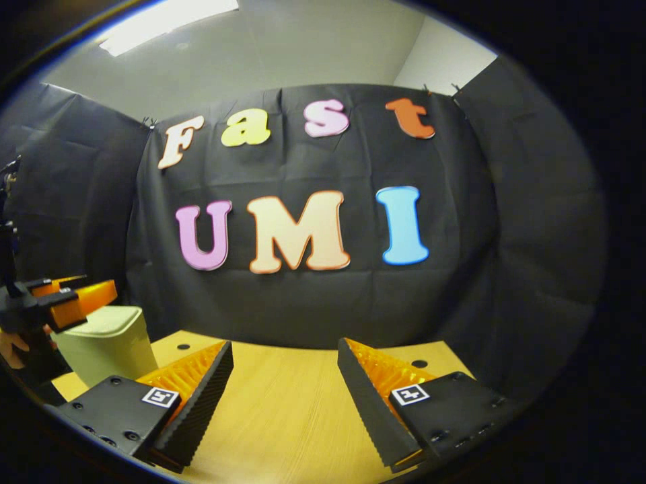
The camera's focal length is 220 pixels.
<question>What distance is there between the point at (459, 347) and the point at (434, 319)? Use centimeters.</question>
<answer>That's roughly 22.9 centimeters.</answer>
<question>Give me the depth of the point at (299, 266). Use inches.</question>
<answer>29.7 inches.</answer>
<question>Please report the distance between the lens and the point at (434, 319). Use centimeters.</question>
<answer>Its depth is about 71.4 centimeters.</answer>
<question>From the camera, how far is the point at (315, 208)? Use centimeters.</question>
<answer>It's 76.4 centimeters away.</answer>
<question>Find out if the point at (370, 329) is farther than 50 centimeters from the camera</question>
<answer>yes</answer>
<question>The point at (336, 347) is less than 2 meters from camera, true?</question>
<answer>yes</answer>
